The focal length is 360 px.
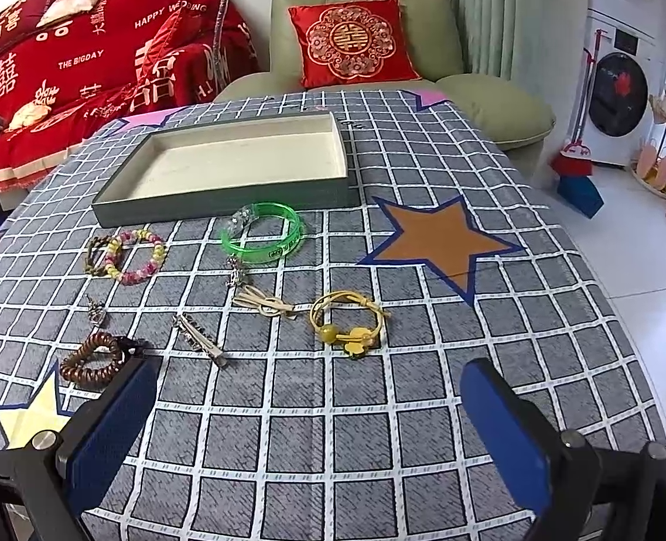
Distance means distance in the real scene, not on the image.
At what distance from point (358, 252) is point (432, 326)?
0.098 metres

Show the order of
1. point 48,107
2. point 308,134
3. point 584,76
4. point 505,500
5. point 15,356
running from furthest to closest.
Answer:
point 48,107, point 584,76, point 308,134, point 15,356, point 505,500

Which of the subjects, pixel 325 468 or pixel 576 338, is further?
pixel 576 338

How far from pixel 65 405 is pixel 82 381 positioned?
0.084 feet

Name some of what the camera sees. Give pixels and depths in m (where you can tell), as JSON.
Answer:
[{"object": "long silver hairpin", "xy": [200, 338], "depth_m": 0.248}, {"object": "translucent green plastic bangle", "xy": [264, 236]}, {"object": "yellow bead", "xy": [349, 321], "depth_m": 0.265}]

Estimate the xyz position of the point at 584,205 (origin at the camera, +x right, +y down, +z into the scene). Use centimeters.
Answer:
(118.4, -29.0, 137.1)

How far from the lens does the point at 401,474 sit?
0.600 feet

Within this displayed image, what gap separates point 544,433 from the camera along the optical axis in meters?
0.068

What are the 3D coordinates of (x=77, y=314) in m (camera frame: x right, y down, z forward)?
(-0.232, 0.042, 0.267)

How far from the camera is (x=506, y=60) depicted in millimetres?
1038

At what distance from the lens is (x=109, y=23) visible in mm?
1230

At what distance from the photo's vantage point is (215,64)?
105.4cm

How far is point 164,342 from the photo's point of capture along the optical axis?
25.0 cm

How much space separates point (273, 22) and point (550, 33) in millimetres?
1083

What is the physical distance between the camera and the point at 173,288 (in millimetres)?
290

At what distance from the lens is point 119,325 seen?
261 millimetres

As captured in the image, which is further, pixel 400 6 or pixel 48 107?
pixel 48 107

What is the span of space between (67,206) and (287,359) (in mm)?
412
